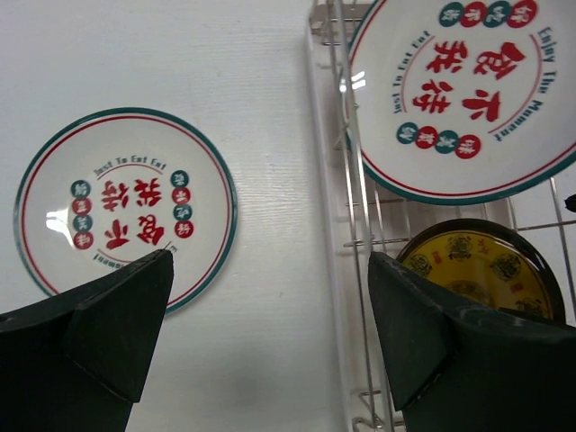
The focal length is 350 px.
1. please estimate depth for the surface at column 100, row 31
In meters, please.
It's about 0.374 meters away.
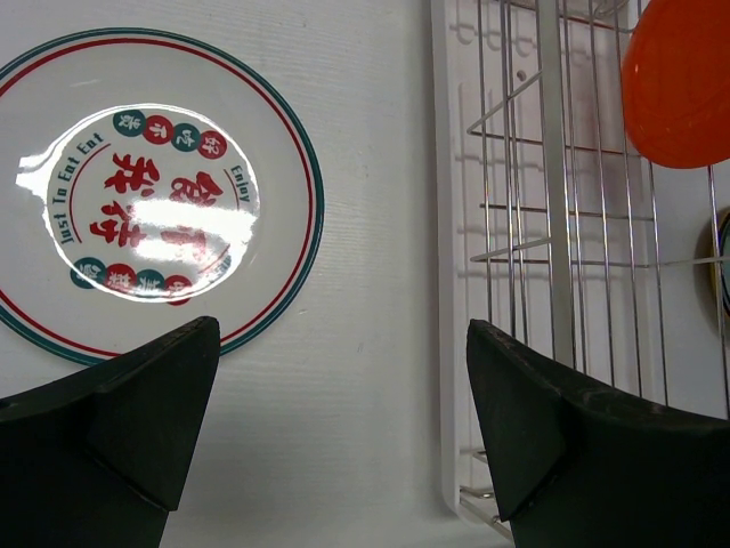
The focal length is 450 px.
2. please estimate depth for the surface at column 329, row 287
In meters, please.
It's about 0.315 meters away.
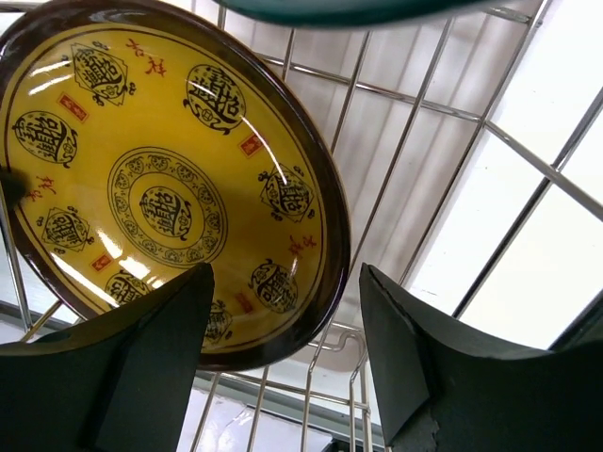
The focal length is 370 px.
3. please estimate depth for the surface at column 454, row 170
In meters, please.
It's about 0.205 meters away.
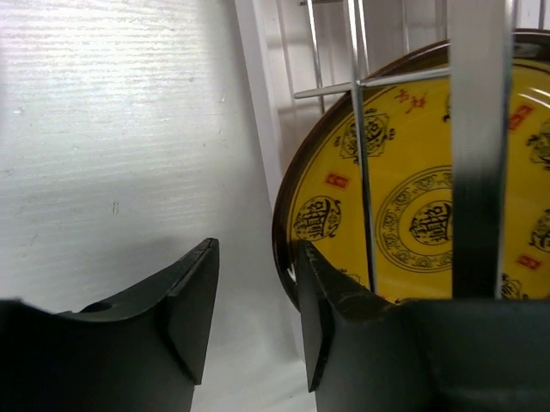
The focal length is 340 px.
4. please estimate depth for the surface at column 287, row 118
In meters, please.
It's about 0.194 meters away.
